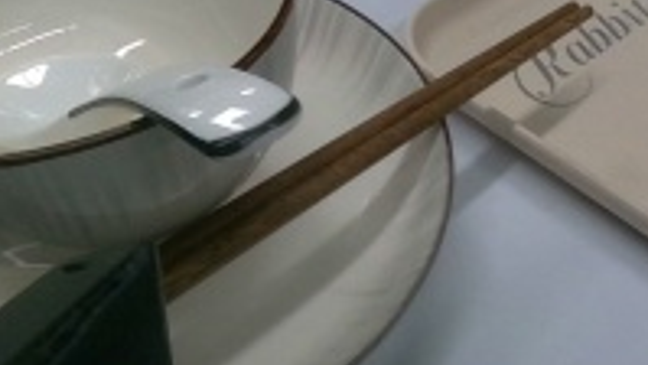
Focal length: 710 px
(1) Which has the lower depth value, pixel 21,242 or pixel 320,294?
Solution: Pretty sure it's pixel 21,242.
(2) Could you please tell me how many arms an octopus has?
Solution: Eight arms
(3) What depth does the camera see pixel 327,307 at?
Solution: 18.2 cm.
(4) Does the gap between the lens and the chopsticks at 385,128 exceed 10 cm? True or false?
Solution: true
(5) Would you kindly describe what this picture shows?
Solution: A slightly blurry close-up shows a white bowl with a spoon in it, a brown-rimmed plate with wooden chopsticks across it, a beige tray with lettering, and a dark object at the lower left that may be part of a gripper.
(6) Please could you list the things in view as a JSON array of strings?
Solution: ["bowl", "spoon", "plate", "chopsticks", "beige tray with lettering", "dark object at the lower left"]
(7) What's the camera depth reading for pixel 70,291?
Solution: Around 7.9 cm.
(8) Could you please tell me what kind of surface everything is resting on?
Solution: Everything rests on a smooth, pale, bluish-white surface.
